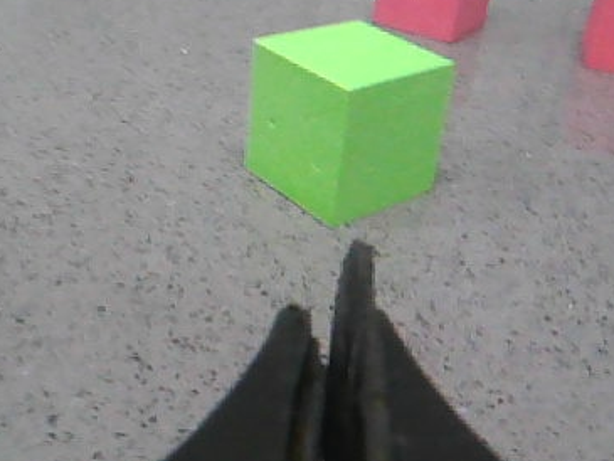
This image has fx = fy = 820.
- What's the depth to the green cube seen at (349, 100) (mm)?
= 304
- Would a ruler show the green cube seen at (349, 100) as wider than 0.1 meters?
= No
